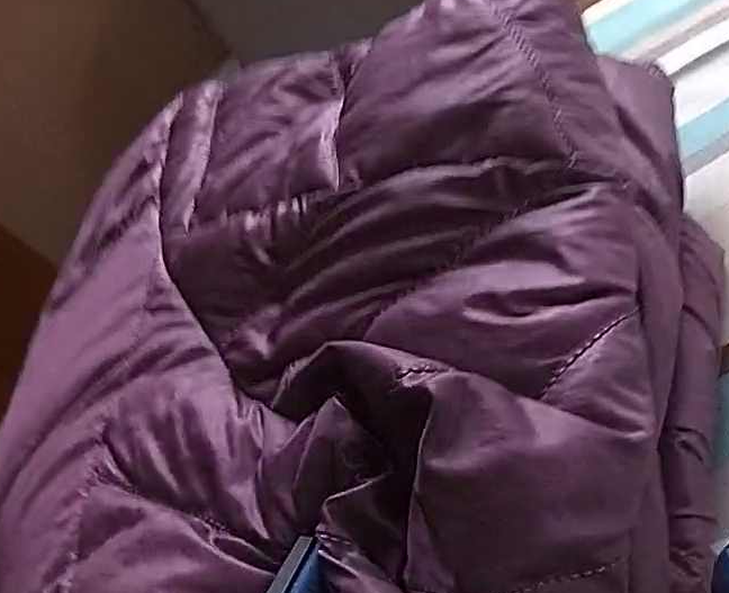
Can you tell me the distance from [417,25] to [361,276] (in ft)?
0.230

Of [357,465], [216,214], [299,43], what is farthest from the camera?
[299,43]

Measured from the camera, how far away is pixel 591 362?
0.344 feet

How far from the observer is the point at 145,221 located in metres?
0.192

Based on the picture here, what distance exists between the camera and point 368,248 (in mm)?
139

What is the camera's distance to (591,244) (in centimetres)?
11.6

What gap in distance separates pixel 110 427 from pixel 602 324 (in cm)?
10.6

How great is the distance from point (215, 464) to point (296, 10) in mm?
1014

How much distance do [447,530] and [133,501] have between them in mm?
70

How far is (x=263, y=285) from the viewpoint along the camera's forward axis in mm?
153

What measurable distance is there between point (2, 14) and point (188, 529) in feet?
5.300

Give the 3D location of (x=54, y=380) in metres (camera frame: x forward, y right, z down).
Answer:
(0.172, -0.084, 0.020)

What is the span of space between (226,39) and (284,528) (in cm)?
107.0

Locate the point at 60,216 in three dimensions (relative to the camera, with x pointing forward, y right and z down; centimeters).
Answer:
(171.4, -81.1, -22.3)

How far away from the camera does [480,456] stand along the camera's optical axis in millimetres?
97

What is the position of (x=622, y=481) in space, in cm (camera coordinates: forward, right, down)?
(9.5, 3.7, 2.7)

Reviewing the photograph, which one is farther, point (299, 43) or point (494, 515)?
point (299, 43)

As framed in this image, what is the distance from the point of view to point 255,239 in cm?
15.7

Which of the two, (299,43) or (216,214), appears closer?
(216,214)

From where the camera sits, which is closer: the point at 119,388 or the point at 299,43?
the point at 119,388

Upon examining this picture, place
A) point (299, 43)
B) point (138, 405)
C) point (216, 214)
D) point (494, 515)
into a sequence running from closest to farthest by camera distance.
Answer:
1. point (494, 515)
2. point (138, 405)
3. point (216, 214)
4. point (299, 43)

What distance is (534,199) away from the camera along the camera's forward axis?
12.6 cm

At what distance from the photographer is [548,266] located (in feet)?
0.383
